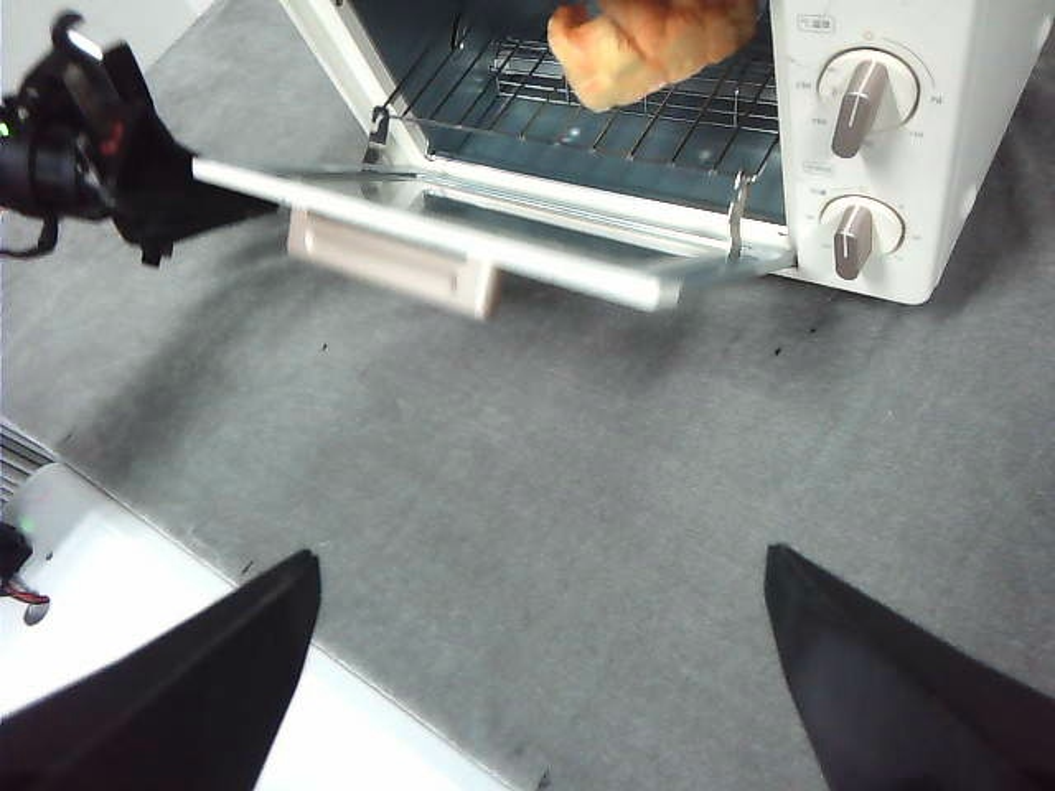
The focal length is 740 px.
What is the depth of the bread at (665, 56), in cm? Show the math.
Real size ~ 7.5 cm
Edge pixels: (556, 56), (729, 56)
Apparent size = 729 - 556 = 173 px
Depth = focal length * real size / apparent size = 740 * 7.5 / 173 = 32.1 cm
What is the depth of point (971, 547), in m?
0.329
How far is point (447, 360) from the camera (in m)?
0.479
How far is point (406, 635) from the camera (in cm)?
39.2
